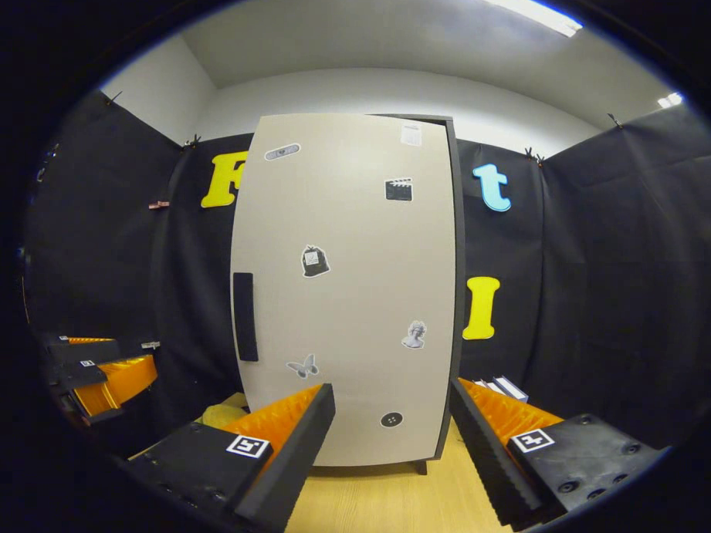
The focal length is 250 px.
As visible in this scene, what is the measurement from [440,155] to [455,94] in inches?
46.16

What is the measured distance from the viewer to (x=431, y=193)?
0.37 metres

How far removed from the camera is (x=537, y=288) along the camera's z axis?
0.84 metres

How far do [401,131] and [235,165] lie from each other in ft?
2.83

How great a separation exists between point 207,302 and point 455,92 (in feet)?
5.78

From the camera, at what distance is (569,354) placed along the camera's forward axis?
0.64 meters

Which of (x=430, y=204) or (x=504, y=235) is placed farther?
(x=504, y=235)

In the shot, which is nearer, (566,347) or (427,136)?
(427,136)

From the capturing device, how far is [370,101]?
3.328 feet

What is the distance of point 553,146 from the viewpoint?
2.967 ft

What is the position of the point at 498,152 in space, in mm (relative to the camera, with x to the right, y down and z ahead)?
(635, -609, 887)

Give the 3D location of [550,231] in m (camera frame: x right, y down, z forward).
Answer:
(0.834, -0.182, 0.817)

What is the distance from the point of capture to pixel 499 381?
1.651 ft

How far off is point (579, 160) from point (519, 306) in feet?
2.56

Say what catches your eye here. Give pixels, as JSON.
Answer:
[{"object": "cabinet door", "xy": [344, 290]}]

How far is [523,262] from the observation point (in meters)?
0.85

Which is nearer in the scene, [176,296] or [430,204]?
[430,204]

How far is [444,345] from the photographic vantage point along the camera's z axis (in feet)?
1.19
